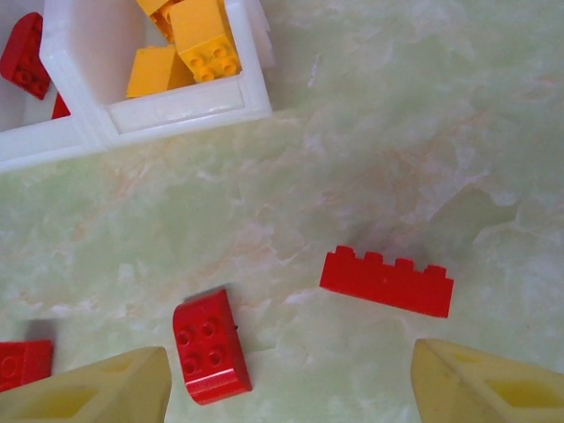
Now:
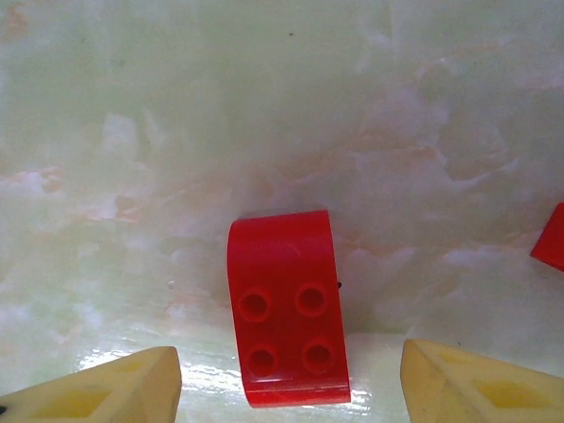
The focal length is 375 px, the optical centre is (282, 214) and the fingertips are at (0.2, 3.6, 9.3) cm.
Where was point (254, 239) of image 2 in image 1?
[185, 308]
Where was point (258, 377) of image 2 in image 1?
[189, 377]
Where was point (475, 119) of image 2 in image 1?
[285, 228]
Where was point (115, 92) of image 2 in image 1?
[123, 253]
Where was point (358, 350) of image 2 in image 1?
[252, 362]
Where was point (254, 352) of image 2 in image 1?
[185, 363]
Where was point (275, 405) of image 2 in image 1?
[209, 401]
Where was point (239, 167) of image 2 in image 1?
[181, 276]
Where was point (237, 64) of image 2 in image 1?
[175, 228]
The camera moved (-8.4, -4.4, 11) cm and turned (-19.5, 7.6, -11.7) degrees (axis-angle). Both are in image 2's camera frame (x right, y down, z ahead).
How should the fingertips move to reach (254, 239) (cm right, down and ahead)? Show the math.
In image 1: (185, 308)
Lens distortion: small
Without the rotation = (185, 308) rotated by (19.5, -7.6, 11.7) degrees = (127, 153)
Parallax in x = 127 − 254 = -127 px
Pixels from centre = 127 − 282 = -155 px
Depth = (focal length × move right − pixels from centre × move ahead) ÷ parallax = (375 × (-8.4) − (-155) × 11) ÷ (-127) = (-3150 − (-1705)) ÷ (-127) = -1445 ÷ (-127) = 11.4 cm
Right of the camera = (x − centre x) × depth ÷ focal length = (254 − 282) × 11.4 ÷ 375 = -0.9 cm
Down from the camera = (y − centre y) × depth ÷ focal length = (239 − 214) × 11.4 ÷ 375 = 0.8 cm
Offset = (right, down, depth) − fingertips = (-0.9, 0.8, 11.4) − (0.2, 3.6, 9.3) = (-1.1, -2.8, 2.1) cm
Is that point where the fingertips would close? no
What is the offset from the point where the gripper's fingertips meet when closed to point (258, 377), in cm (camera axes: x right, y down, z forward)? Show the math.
In image 1: (189, 377)
Lens distortion: small
Without the rotation = (189, 377) rotated by (19.5, -7.6, 11.7) degrees = (125, 219)
Parallax in y = 219 − 377 = -158 px
Pixels from centre = 219 − 214 = 5 px
Depth = (focal length × move down − pixels from centre × move ahead) ÷ parallax = (375 × (-4.4) − 5 × 11) ÷ (-158) = (-1650 − 55) ÷ (-158) = -1705 ÷ (-158) = 10.8 cm
Right of the camera = (x − centre x) × depth ÷ focal length = (258 − 282) × 10.8 ÷ 375 = -0.7 cm
Down from the camera = (y − centre y) × depth ÷ focal length = (377 − 214) × 10.8 ÷ 375 = 4.7 cm
Offset = (right, down, depth) − fingertips = (-0.7, 4.7, 10.8) − (0.2, 3.6, 9.3) = (-0.9, 1.1, 1.5) cm
Is that point where the fingertips would close? maybe
